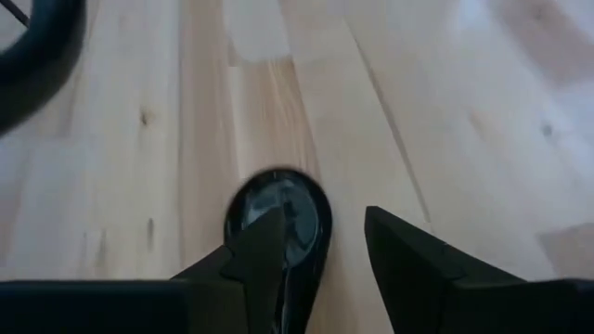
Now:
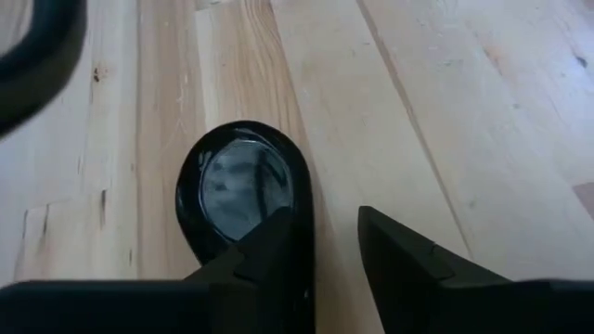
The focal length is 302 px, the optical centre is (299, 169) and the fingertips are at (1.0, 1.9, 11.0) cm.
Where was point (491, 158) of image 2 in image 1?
[473, 207]
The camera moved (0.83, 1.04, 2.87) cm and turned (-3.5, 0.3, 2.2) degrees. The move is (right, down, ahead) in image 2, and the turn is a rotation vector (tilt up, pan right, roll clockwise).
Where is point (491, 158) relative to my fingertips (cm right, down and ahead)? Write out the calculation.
In image 1: (473, 207)
Lens distortion: small
Corrected for the turn = (473, 207) rotated by (3.5, -0.3, -2.2) degrees = (471, 182)
Parallax in y = 182 − 158 = 24 px
Pixels from centre = 182 − 169 = 13 px
Depth = (focal length × move down − pixels from centre × move ahead) / parallax = (302 × 1.04 − 13 × 2.87) / 24 = (314.08 − 37.31) / 24 = 276.77 / 24 = 11.5 cm
Right of the camera = (x − centre x) × depth / focal length = (491 − 299) × 11.5 / 302 = 7.3 cm
Down from the camera = (y − centre y) × depth / focal length = (158 − 169) × 11.5 / 302 = -0.4 cm
From the fingertips = (right, down, depth) − fingertips = (7.3, -0.4, 11.5) − (1.0, 1.9, 11.0) = (6.3, -2.3, 0.5) cm
Between the fingers? no
